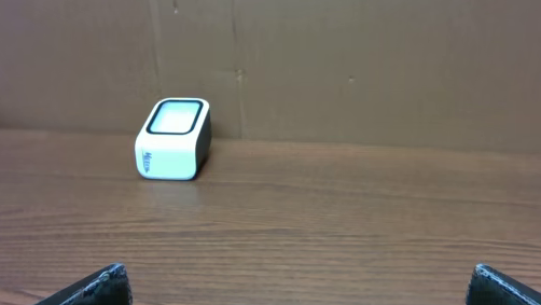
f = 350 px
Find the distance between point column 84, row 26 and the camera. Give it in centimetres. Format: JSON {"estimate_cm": 63.8}
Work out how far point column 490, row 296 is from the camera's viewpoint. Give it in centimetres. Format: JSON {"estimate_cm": 7.9}
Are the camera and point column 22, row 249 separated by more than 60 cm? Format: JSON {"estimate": false}
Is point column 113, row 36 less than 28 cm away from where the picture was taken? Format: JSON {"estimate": false}
